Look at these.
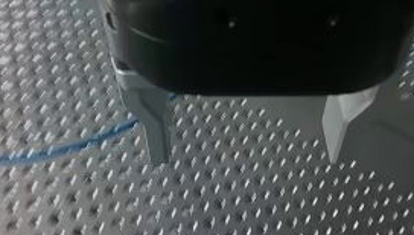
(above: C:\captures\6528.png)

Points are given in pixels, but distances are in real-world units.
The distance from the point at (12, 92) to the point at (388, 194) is 347 mm.
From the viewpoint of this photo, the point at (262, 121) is 443 mm away.
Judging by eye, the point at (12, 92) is 397 mm from the camera.
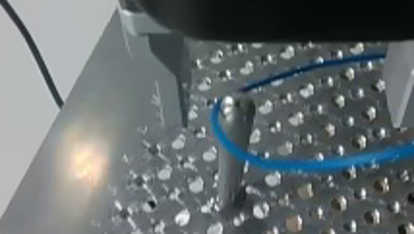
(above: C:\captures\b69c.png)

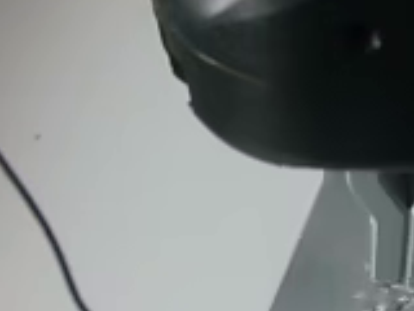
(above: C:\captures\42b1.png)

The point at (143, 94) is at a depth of 1494 mm.
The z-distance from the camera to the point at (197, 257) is 1253 mm.
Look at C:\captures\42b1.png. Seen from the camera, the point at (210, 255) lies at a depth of 1247 mm.
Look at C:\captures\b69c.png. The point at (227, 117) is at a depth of 193 mm.
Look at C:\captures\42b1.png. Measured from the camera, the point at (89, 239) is 1358 mm away.
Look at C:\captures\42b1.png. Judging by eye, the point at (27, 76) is 1648 mm from the camera.
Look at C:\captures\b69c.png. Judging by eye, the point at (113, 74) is 363 mm from the camera.
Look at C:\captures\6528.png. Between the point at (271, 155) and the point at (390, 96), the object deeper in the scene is the point at (390, 96).
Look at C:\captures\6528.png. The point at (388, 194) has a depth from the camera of 426 mm.
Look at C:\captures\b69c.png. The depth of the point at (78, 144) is 350 mm.
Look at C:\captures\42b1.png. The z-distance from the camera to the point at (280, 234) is 1184 mm.
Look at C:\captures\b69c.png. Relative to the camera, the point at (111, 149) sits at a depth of 348 mm.
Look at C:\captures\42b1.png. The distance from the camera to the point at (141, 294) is 1257 mm.
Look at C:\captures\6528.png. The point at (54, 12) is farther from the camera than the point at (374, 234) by 66 mm.
